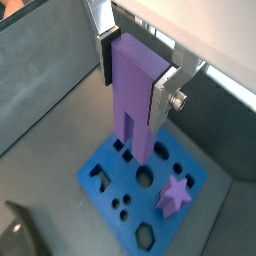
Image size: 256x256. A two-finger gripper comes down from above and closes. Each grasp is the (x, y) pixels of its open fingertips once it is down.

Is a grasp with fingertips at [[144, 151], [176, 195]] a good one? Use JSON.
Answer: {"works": false, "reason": "finger_hits_object"}

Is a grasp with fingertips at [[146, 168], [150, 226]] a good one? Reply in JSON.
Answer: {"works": false, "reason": "misses"}

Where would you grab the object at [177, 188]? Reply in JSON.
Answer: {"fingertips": [[161, 177], [185, 215]]}

